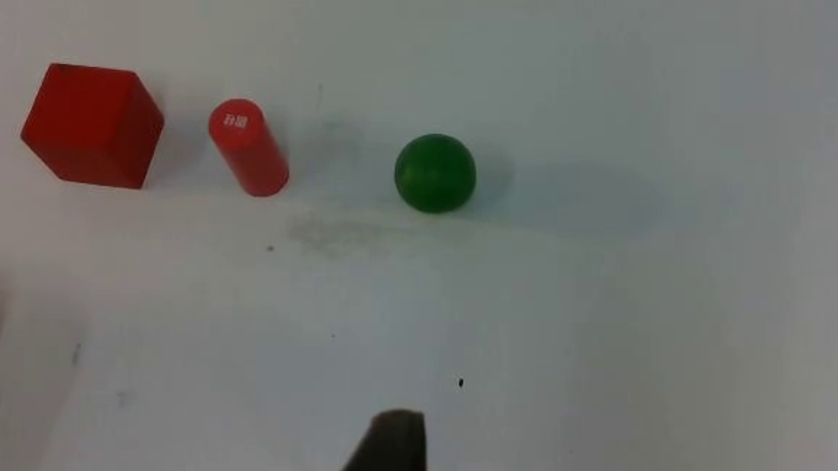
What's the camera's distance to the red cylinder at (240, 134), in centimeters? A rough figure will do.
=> about 45 cm
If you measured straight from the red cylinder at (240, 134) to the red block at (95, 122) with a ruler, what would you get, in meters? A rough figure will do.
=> about 0.08 m
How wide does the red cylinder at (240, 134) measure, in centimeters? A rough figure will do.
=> about 3 cm
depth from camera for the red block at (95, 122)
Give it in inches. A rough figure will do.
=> about 19 in
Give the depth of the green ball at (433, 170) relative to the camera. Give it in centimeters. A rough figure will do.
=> about 47 cm
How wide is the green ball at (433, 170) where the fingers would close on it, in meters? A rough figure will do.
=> about 0.04 m
